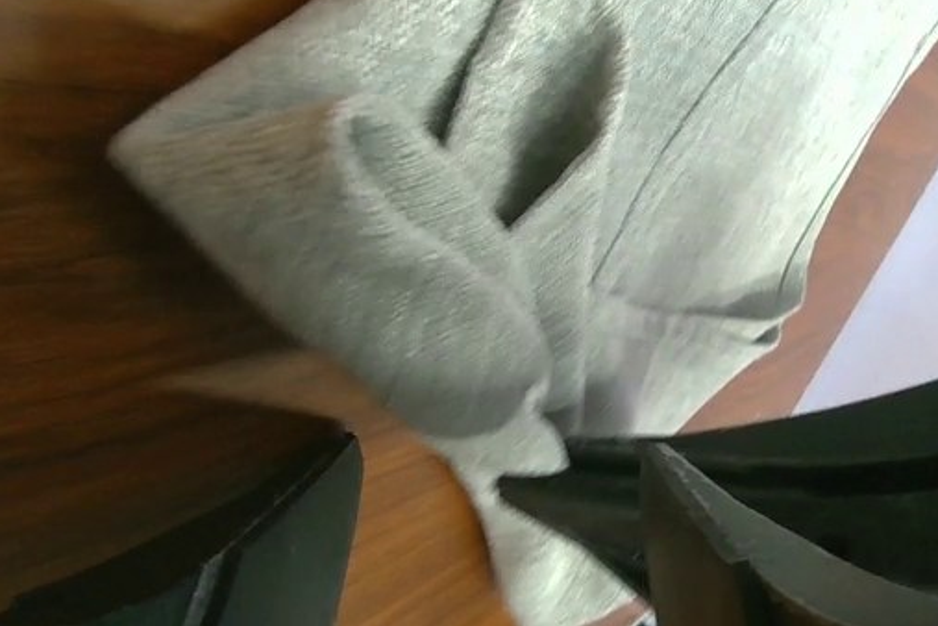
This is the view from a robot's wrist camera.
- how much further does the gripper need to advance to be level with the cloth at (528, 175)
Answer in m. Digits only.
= 0.033
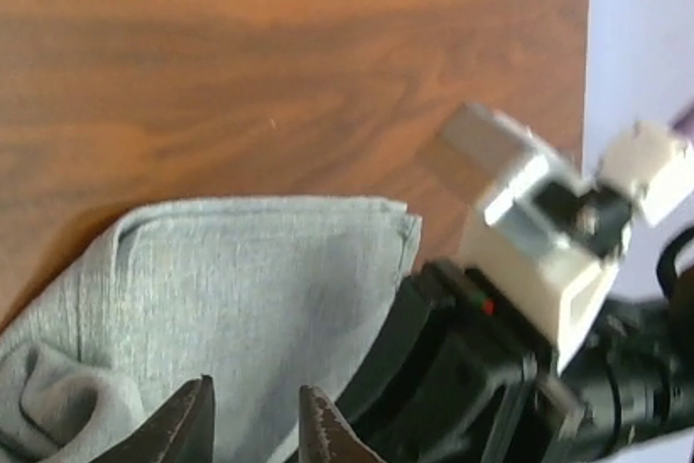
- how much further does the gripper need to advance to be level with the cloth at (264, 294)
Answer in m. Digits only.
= 0.099
